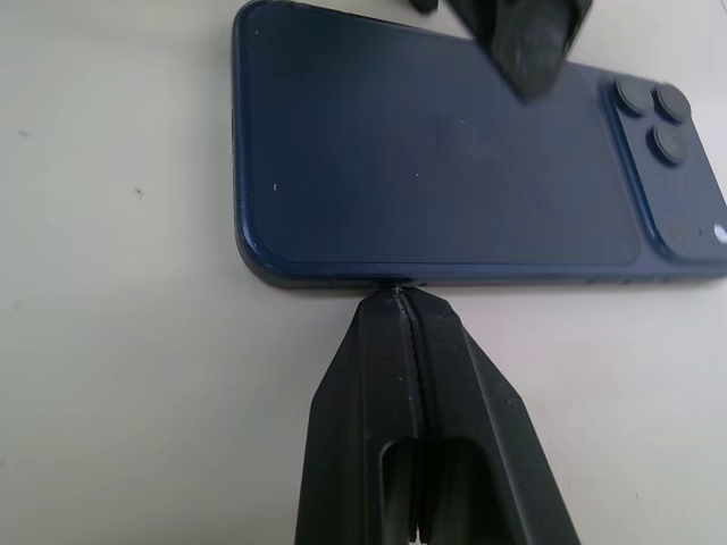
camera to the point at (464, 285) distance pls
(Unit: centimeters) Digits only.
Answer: 10.7
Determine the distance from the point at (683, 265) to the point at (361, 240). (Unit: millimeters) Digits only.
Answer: 106
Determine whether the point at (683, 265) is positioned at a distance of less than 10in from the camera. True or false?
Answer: True.
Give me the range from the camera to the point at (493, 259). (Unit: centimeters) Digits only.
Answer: 10.6
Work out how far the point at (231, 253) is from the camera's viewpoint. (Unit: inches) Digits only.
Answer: 3.8
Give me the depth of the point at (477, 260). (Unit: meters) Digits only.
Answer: 0.104
